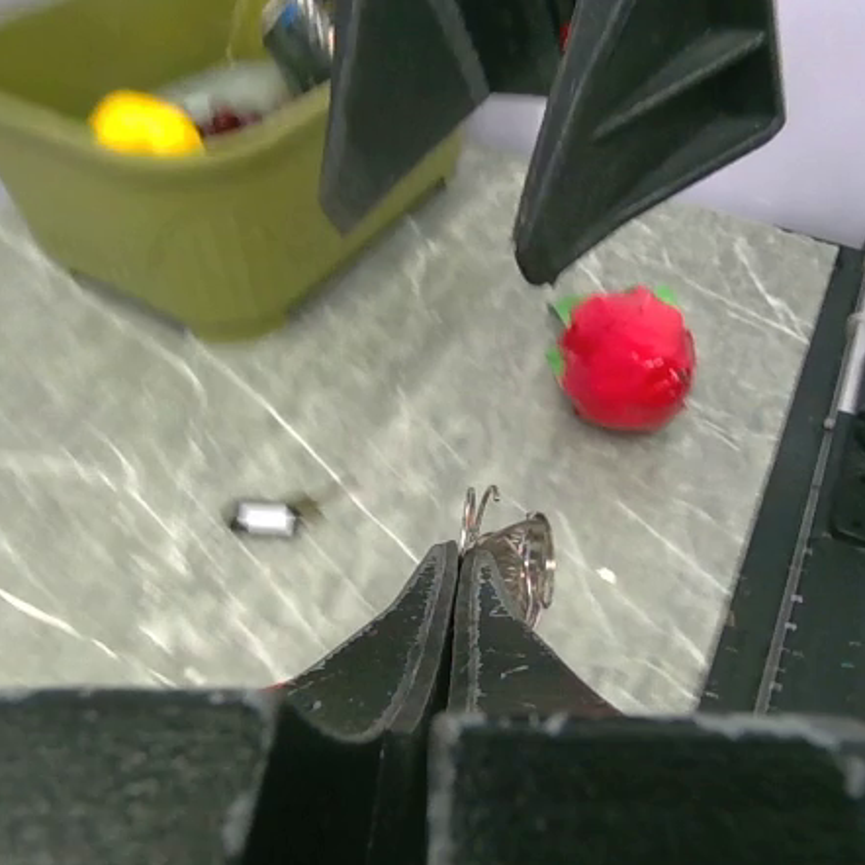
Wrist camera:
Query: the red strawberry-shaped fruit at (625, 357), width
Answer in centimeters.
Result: 9.0 cm.
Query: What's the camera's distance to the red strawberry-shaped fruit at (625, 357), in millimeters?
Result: 469 mm.
